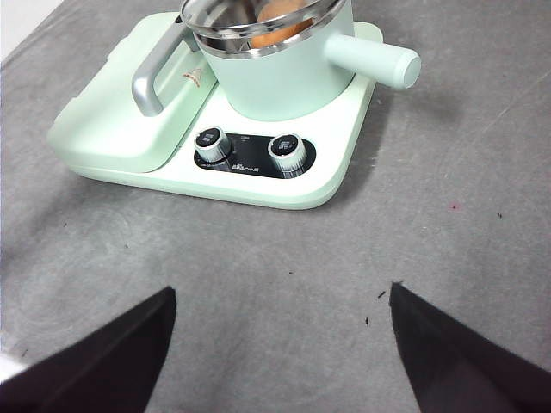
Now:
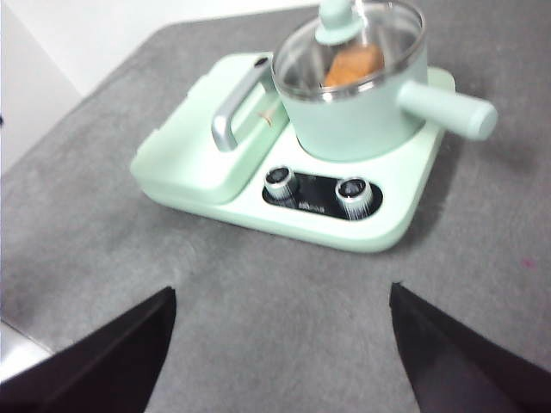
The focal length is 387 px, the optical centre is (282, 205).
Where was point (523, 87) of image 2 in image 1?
[447, 39]
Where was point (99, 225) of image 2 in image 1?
[21, 206]
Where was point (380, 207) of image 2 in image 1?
[314, 163]
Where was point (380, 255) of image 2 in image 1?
[317, 210]
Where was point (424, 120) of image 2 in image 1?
[354, 74]
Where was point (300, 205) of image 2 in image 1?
[234, 166]
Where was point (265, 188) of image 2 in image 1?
[196, 151]
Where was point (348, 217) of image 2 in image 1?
[282, 175]
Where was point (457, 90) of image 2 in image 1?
[385, 42]
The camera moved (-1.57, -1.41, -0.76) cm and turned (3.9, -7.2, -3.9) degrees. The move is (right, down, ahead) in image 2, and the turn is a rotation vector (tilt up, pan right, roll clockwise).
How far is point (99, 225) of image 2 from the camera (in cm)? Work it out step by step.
In image 1: (21, 206)
Lens distortion: small
Corrected for the turn = (21, 206) rotated by (-3.9, 7.2, 3.9) degrees = (86, 216)
Disparity in x = 86 - 99 = -13 px
Pixels from centre = 86 - 282 = -196 px
Depth = (focal length * move right - pixels from centre * move ahead) / disparity = (387 * (-1.57) - (-196) * (-0.76)) / (-13) = (-607.59 - 148.96) / (-13) = -756.55 / (-13) = 58.2 cm
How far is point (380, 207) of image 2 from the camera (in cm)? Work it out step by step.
In image 1: (314, 163)
Lens distortion: small
Corrected for the turn = (314, 163) rotated by (-3.9, 7.2, 3.9) degrees = (365, 193)
Disparity in x = 365 - 380 = -15 px
Pixels from centre = 365 - 282 = 83 px
Depth = (focal length * move right - pixels from centre * move ahead) / disparity = (387 * (-1.57) - 83 * (-0.76)) / (-15) = (-607.59 - (-63.08)) / (-15) = -544.51 / (-15) = 36.3 cm
